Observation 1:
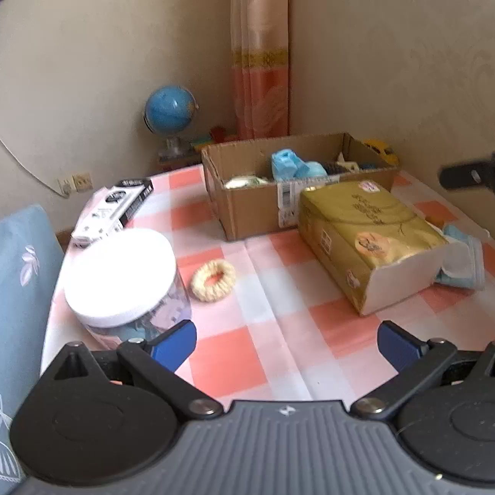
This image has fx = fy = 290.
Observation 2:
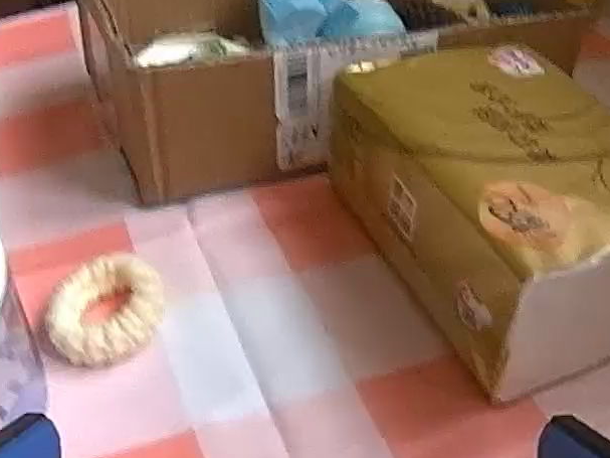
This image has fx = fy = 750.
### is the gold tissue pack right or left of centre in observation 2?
right

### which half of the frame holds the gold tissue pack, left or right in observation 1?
right

